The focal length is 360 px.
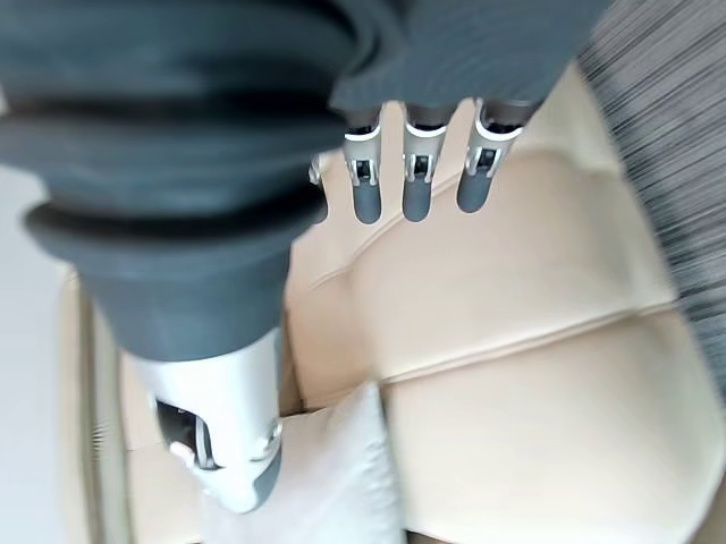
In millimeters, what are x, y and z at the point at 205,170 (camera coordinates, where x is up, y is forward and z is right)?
(15, 46, -18)

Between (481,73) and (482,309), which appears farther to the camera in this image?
(482,309)

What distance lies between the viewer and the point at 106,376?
0.832 meters

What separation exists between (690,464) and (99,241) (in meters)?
0.453

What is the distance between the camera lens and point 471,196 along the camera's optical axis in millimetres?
173

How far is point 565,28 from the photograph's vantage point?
65 mm

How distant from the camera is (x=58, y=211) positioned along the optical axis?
0.165ft

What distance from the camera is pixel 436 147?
15.0 centimetres

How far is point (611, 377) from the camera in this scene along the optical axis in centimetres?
33.9

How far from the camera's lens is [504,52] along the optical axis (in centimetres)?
6.9

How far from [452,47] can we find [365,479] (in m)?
0.502

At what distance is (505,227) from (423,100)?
0.357m

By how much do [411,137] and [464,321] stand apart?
0.326 m

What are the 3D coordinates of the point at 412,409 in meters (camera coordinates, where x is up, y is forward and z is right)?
(-0.170, 0.518, 0.096)

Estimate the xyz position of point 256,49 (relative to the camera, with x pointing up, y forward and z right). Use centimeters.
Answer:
(2.9, 4.3, -1.1)

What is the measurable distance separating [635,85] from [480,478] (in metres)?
0.677

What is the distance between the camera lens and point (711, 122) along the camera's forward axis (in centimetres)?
52.4

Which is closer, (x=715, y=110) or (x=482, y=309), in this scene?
(x=482, y=309)

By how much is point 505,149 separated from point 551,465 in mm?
358

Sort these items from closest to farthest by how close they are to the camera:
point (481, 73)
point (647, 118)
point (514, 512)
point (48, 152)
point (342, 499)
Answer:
point (48, 152) → point (481, 73) → point (514, 512) → point (342, 499) → point (647, 118)

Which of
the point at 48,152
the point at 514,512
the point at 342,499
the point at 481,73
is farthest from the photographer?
the point at 342,499

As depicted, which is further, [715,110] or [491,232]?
[715,110]

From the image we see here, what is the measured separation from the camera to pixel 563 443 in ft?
1.174
